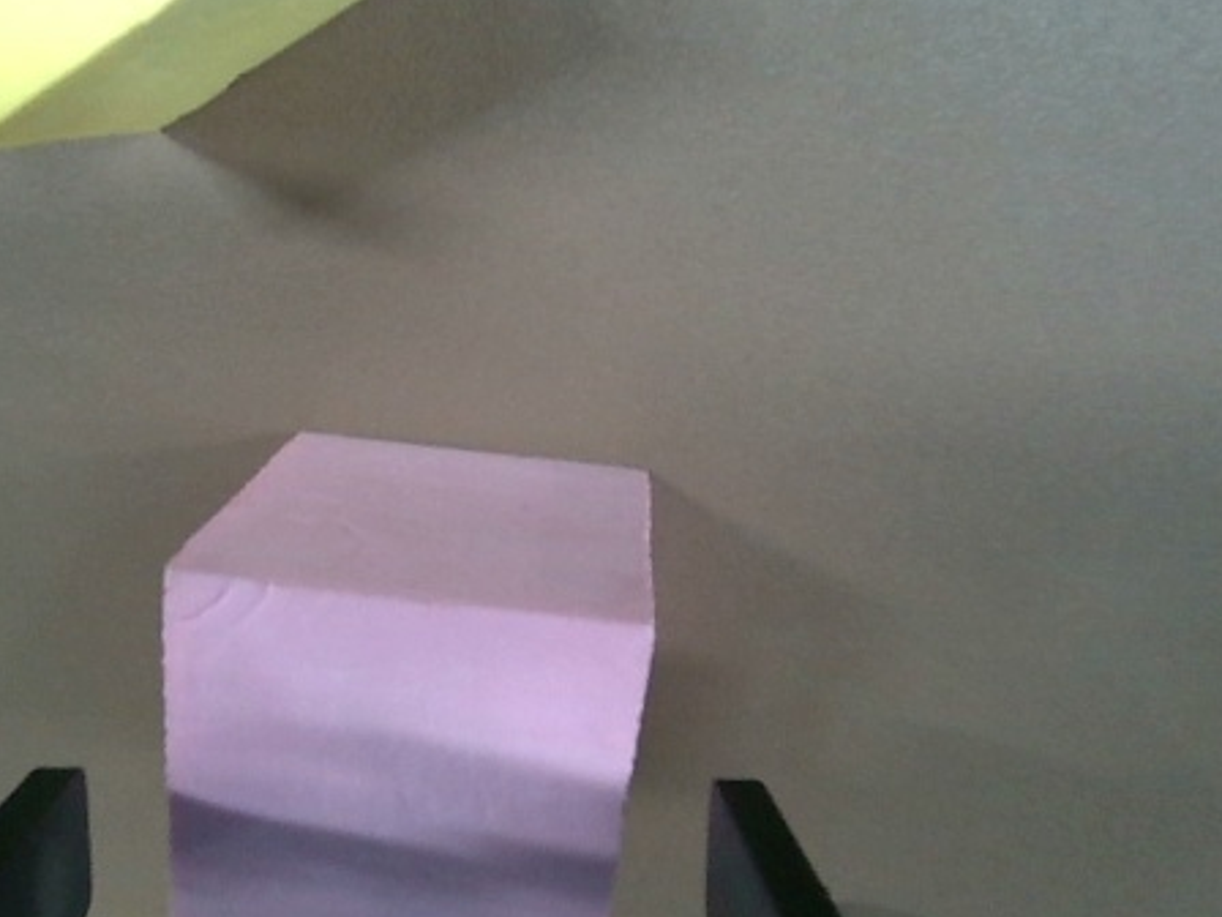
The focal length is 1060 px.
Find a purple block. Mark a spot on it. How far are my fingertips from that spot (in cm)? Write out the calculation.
Where the fingertips would meet: at (400, 831), depth ~ 16.4 cm
Purple block: at (407, 637), depth ~ 12.6 cm
Ahead = object depth - fingertip depth = 12.6 - 16.4 = -3.8 cm
Right of the fingertips ~ 0.3 cm
Down from the fingertips ~ -3.8 cm
Distance = sqrt(ahead**2 + right**2 + down**2) = sqrt((-3.8)**2 + 0.3**2 + (-3.8)**2) = 5.4 cm
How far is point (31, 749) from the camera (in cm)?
21.8
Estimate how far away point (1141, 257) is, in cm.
15.9
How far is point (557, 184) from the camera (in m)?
0.17
